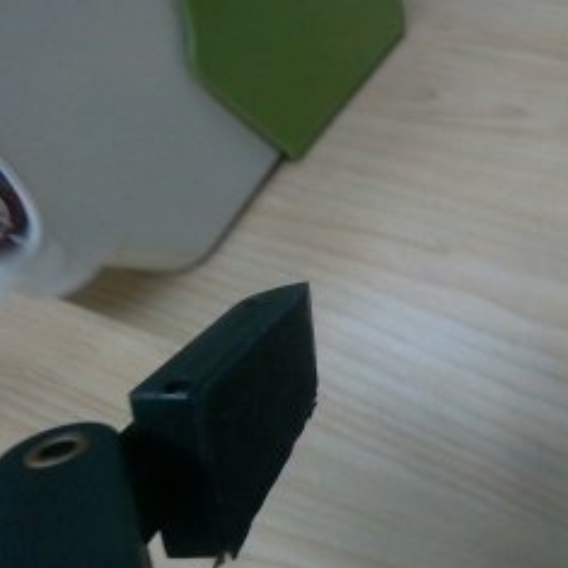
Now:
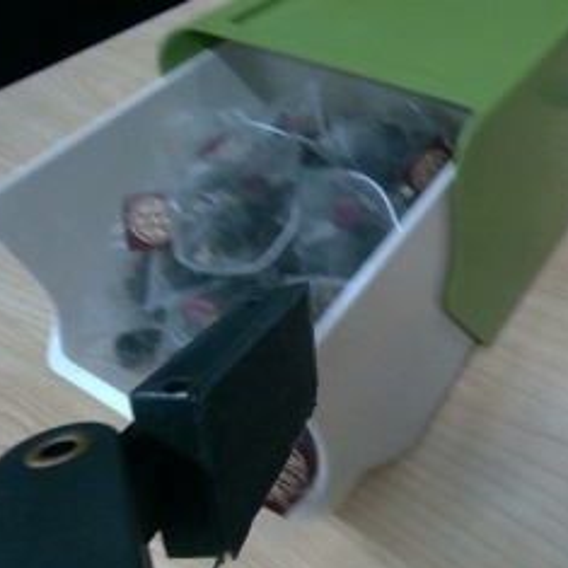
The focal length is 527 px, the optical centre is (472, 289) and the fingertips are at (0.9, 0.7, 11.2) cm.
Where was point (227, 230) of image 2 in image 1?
out of view
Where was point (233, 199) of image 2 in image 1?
out of view
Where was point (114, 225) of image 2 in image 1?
out of view
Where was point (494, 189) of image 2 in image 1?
out of view
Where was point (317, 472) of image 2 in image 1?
[31, 224]
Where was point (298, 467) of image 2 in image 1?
out of view
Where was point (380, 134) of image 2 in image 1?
out of view
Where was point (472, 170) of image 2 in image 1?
out of view
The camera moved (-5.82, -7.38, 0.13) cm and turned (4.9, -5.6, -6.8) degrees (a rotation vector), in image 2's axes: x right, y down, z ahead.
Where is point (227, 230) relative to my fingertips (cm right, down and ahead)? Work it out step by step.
Same point in image 1: out of view, so can't triangulate
Depth by eye ≈ 16.2 cm
Right of the camera = (x − centre x) × depth / focal length = (227 − 472) × 16.2 / 527 = -7.5 cm
Down from the camera = (y − centre y) × depth / focal length = (230 − 289) × 16.2 / 527 = -1.8 cm
From the fingertips = (right, down, depth) − fingertips = (-7.5, -1.8, 16.2) − (0.9, 0.7, 11.2) = (-8.4, -2.5, 5.0) cm
Between the fingers? no
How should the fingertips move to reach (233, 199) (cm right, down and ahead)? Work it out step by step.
Same point in image 1: out of view, so can't triangulate
Depth by eye ≈ 16.5 cm
Right of the camera = (x − centre x) × depth / focal length = (233 − 472) × 16.5 / 527 = -7.5 cm
Down from the camera = (y − centre y) × depth / focal length = (199 − 289) × 16.5 / 527 = -2.8 cm
From the fingertips = (right, down, depth) − fingertips = (-7.5, -2.8, 16.5) − (0.9, 0.7, 11.2) = (-8.4, -3.5, 5.3) cm
Between the fingers? no
